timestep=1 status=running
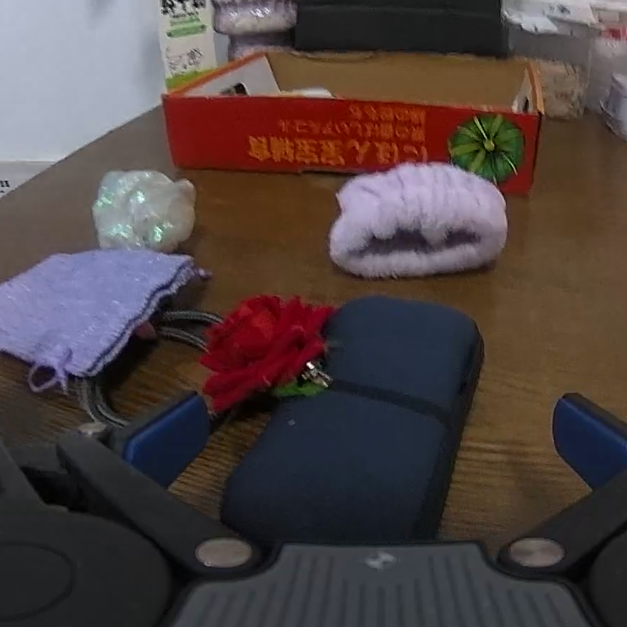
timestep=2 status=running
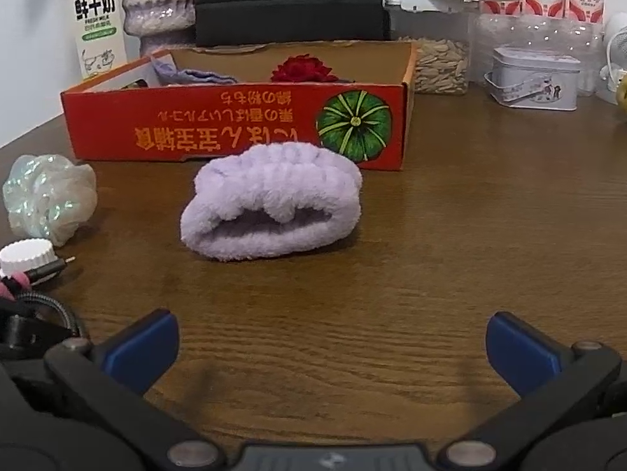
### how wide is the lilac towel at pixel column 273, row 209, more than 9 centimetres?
nope

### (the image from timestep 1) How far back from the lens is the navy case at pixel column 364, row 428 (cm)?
around 17.6 centimetres

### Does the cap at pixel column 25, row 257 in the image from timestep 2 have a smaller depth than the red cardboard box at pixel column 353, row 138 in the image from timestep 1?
yep

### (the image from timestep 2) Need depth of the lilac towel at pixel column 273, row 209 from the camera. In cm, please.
around 24.1 centimetres

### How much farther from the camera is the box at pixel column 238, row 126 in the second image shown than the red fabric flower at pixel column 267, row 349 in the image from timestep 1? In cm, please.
18.2 centimetres

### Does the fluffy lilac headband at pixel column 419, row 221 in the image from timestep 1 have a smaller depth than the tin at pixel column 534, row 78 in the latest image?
yep

